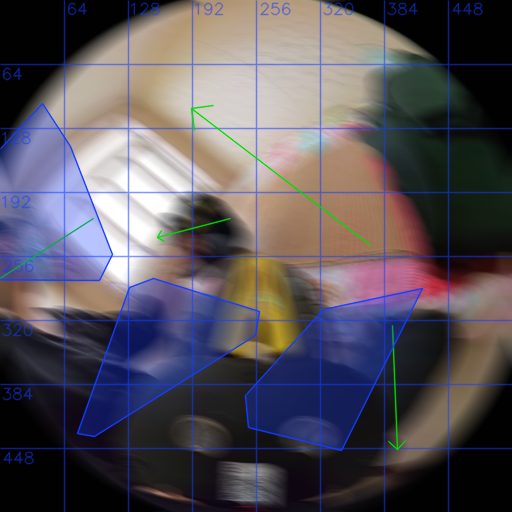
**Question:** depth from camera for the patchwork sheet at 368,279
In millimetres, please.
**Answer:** 196

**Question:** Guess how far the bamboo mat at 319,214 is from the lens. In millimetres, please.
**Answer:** 372

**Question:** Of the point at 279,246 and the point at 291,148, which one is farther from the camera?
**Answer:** point at 291,148

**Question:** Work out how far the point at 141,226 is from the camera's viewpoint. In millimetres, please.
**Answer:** 1382

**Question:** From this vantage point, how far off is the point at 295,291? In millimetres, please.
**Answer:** 86

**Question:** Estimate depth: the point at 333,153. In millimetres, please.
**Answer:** 533

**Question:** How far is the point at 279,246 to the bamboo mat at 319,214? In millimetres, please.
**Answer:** 142

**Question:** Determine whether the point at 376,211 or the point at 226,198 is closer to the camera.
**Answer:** point at 376,211

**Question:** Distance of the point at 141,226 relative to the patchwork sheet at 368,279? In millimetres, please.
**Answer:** 1937

